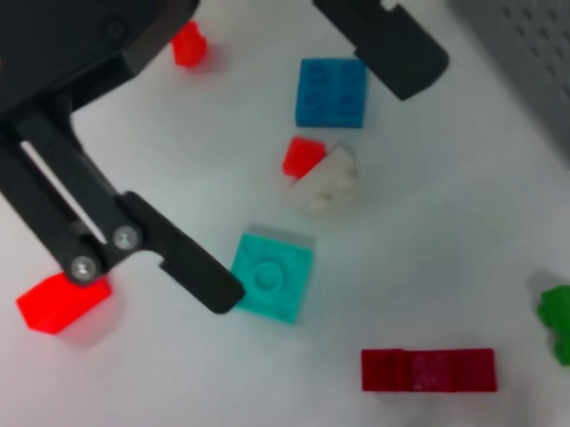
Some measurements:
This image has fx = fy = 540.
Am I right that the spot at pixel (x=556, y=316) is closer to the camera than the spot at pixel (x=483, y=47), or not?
Yes
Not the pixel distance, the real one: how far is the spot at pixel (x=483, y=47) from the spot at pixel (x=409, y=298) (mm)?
From the spot at pixel (x=483, y=47) to the spot at pixel (x=409, y=298) it is 117 millimeters.
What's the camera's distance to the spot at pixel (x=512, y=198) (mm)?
The estimated depth of the spot at pixel (x=512, y=198) from the camera is 230 millimeters.
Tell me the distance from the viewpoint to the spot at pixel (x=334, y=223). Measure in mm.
Relative to the camera, the spot at pixel (x=334, y=223) sits at a depth of 237 millimeters.
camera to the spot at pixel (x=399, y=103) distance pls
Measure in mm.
The picture puts the spot at pixel (x=399, y=103) at a depth of 252 millimeters.
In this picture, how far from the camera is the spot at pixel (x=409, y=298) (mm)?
Measured from the camera, the spot at pixel (x=409, y=298) is 222 millimeters away.
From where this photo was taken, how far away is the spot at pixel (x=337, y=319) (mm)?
The distance between the lens and the spot at pixel (x=337, y=319) is 224 millimeters.
